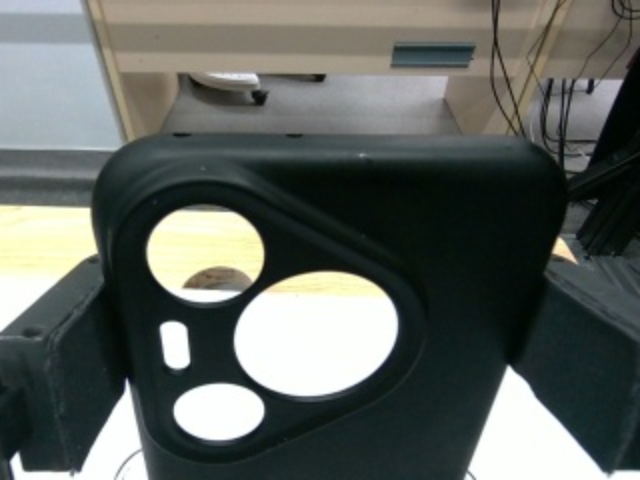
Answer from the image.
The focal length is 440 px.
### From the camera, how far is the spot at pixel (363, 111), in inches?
69.4in

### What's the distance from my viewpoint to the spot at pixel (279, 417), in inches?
3.5in

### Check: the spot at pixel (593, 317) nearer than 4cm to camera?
Nope

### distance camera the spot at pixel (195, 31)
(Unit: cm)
115.1cm

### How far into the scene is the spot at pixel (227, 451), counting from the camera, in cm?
8.9cm

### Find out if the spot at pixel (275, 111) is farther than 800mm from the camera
Yep

